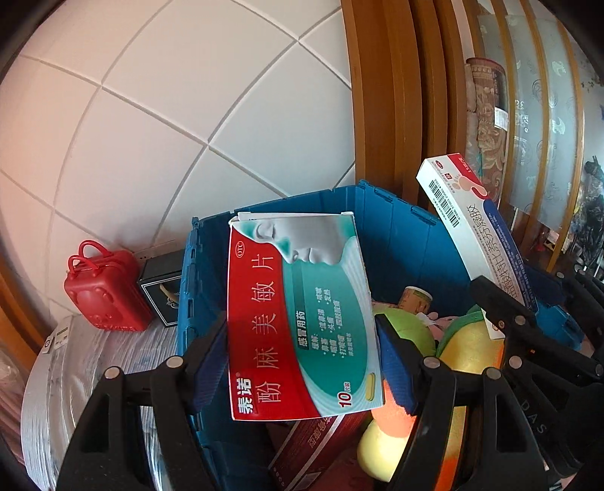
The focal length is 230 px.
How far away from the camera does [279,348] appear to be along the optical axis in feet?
0.327

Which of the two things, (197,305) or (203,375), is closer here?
(203,375)

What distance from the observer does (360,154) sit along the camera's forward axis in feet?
2.072

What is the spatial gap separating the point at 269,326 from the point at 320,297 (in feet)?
0.091

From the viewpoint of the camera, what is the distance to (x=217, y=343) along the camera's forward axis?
0.295 ft

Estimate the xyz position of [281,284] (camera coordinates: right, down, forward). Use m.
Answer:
(-0.009, 0.015, 0.113)

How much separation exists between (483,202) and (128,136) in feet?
2.455

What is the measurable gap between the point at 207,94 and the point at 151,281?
51.5 centimetres

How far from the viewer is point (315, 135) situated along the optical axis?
2.113ft

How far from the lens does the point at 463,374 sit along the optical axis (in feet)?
0.223

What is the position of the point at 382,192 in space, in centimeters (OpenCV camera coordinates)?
(17.3, -13.4, 46.0)

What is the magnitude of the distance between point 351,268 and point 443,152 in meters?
0.800

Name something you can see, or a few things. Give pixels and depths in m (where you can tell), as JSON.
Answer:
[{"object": "red toy suitcase", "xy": [104, 287], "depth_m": 0.422}, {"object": "blue crate", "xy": [399, 234], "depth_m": 0.430}, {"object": "dark red box", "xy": [313, 449], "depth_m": 0.135}, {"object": "silver-covered table", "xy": [90, 358]}]

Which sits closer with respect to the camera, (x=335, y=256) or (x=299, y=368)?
(x=299, y=368)

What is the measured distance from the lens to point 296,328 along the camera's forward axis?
0.104m

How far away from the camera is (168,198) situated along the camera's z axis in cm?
58.6

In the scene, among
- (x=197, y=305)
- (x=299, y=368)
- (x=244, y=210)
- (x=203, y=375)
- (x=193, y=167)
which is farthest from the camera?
(x=193, y=167)

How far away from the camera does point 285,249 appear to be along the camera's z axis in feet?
0.398
